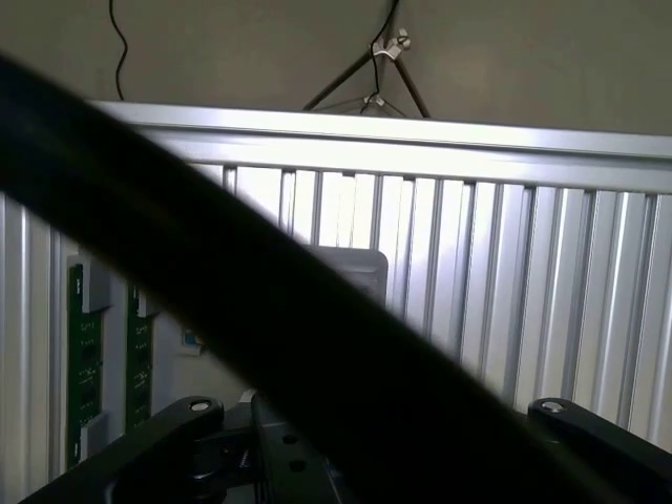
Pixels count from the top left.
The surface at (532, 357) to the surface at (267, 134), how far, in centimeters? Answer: 23.6 cm
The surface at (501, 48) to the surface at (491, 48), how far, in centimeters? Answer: 2.5 cm
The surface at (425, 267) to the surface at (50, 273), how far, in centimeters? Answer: 25.8 cm
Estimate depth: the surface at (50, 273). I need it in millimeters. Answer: 283 mm
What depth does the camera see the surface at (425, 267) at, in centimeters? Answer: 27.9 cm
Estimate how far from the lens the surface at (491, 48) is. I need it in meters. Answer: 1.088 m
